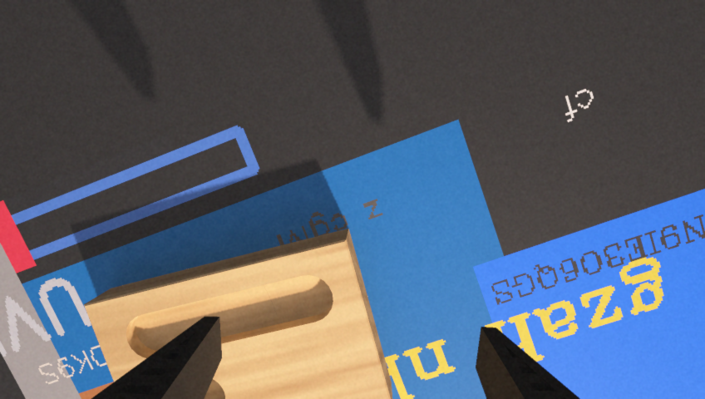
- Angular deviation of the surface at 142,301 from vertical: 90 degrees
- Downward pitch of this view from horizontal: 80 degrees
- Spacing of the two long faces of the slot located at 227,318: 1.6 centimetres
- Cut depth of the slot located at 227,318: 0.5 centimetres
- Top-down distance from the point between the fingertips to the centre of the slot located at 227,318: 4.1 centimetres
